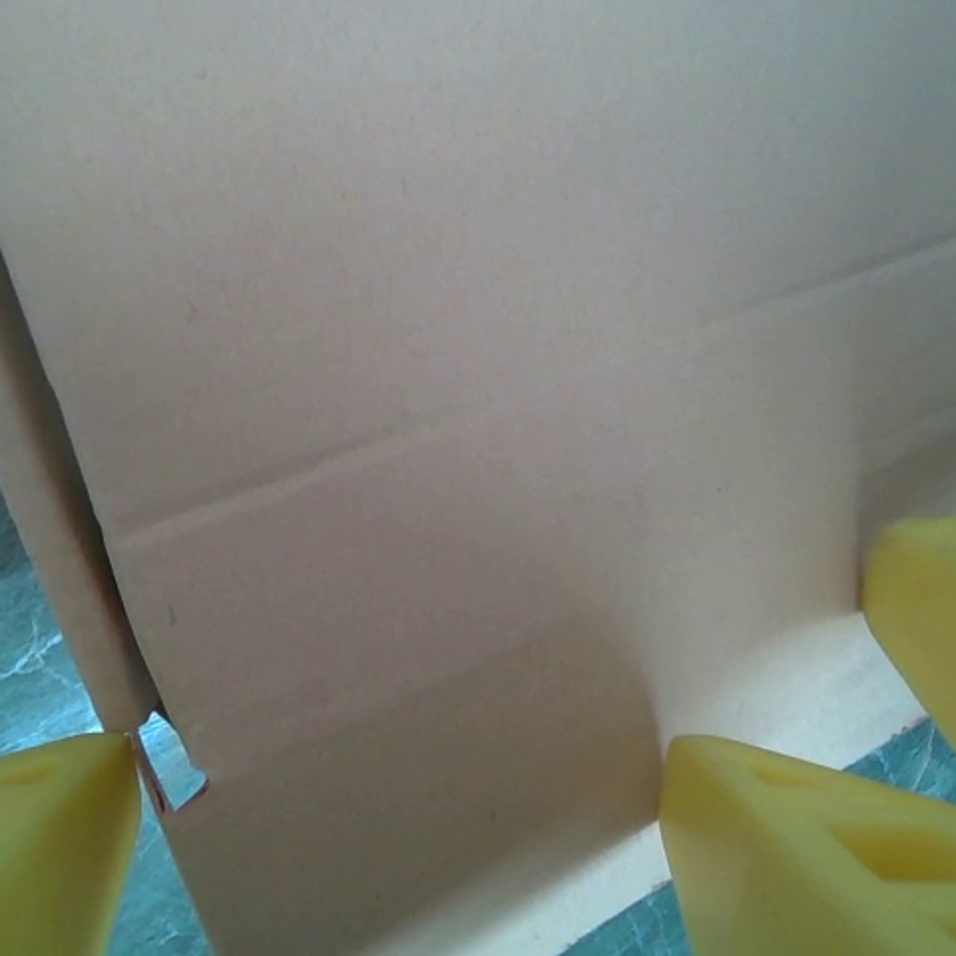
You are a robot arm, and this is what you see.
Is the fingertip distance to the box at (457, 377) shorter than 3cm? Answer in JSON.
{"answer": false}
